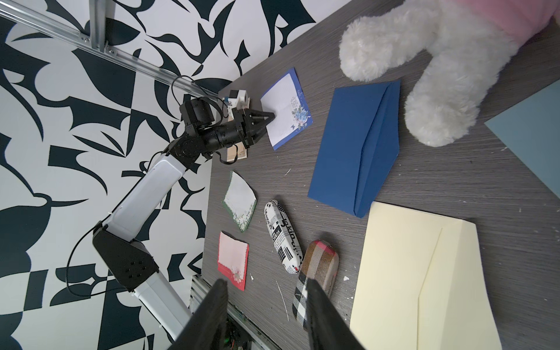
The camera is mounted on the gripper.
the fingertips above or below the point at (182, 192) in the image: Below.
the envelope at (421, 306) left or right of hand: Right.
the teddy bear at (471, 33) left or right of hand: Right.
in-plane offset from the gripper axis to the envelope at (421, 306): 8 inches right, 7 inches down.
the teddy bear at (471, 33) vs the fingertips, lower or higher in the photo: Higher.
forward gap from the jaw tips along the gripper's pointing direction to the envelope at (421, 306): 4 inches.
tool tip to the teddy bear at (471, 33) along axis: 7 inches.
